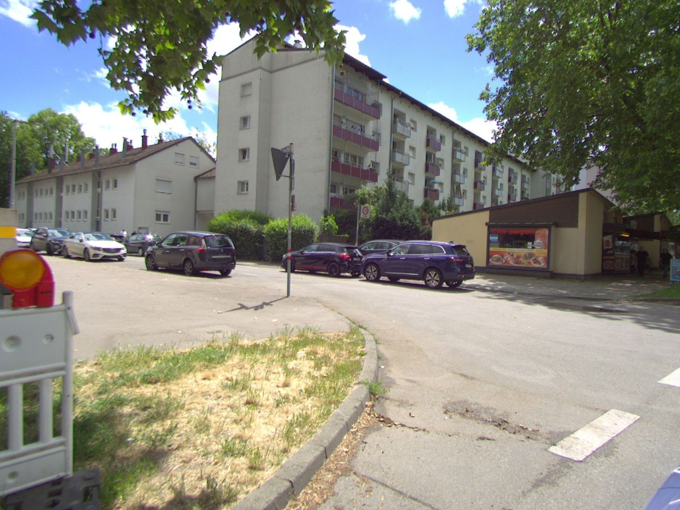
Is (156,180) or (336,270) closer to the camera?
(336,270)

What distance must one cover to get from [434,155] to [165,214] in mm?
30444

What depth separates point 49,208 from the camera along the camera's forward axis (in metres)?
51.3

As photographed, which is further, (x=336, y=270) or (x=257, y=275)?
(x=336, y=270)

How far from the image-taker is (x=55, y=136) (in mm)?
69517

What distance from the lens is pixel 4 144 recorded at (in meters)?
59.0

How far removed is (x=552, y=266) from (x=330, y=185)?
20166 millimetres

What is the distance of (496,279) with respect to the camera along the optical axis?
1982cm

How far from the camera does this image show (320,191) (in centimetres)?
3523

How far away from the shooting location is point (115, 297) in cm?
934

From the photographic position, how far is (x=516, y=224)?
2357 centimetres

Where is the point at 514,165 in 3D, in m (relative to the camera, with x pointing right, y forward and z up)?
(28.71, 75.39, 14.29)

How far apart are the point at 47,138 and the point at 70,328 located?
7797cm

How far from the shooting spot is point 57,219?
50750 mm

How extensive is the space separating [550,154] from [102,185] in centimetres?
3932

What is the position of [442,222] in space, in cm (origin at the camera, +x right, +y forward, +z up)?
(598, 2671, 186)

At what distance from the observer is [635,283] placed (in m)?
19.9

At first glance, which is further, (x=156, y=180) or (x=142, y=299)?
(x=156, y=180)

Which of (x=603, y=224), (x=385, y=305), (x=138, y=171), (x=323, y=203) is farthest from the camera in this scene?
(x=138, y=171)

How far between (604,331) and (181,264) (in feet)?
47.4

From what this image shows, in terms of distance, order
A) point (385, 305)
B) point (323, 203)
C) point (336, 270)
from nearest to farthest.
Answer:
point (385, 305) → point (336, 270) → point (323, 203)

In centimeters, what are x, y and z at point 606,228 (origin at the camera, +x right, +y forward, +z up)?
(1482, 2572, 145)

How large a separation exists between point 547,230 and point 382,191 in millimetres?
10029
